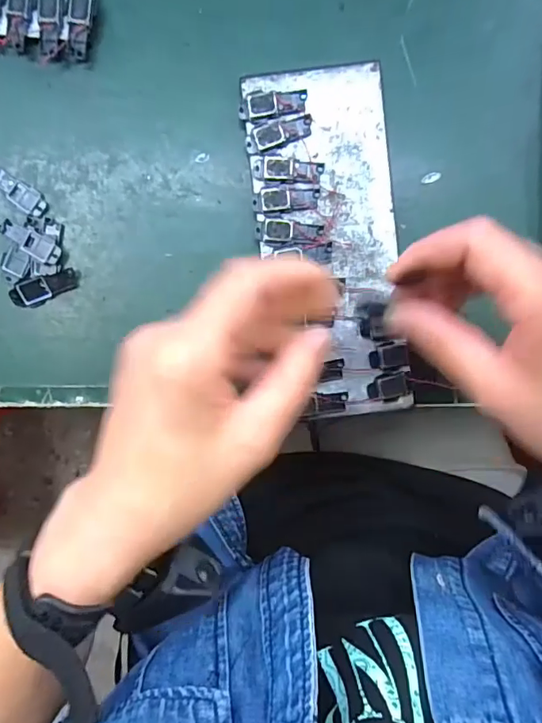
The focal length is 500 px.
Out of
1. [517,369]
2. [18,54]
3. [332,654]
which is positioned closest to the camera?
[517,369]

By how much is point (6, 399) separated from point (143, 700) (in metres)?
0.189

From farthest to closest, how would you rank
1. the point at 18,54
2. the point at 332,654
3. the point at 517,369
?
the point at 18,54
the point at 332,654
the point at 517,369

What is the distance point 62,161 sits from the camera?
297 mm

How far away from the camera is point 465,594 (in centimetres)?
25.8

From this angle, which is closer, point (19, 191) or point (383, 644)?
point (383, 644)

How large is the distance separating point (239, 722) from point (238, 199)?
262 mm

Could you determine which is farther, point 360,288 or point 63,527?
point 360,288

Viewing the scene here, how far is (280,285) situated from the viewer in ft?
0.642

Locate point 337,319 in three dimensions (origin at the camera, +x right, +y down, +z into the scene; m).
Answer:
(0.040, -0.025, 0.295)

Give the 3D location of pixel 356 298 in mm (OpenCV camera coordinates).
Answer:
(51, -37, 294)

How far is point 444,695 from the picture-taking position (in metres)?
0.201

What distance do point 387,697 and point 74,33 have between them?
36.7 cm

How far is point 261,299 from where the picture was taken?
0.191 meters

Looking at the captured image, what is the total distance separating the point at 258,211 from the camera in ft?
0.953

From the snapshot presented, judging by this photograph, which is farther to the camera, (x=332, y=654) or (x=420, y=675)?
(x=332, y=654)

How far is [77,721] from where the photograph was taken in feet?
0.666

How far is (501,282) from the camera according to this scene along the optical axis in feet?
0.639

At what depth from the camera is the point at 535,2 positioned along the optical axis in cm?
29.0

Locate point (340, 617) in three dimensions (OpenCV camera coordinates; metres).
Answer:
(0.037, 0.138, 0.266)

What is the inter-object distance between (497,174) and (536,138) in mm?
29

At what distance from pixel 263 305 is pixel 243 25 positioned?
20.5 cm

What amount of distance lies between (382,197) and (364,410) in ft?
0.415
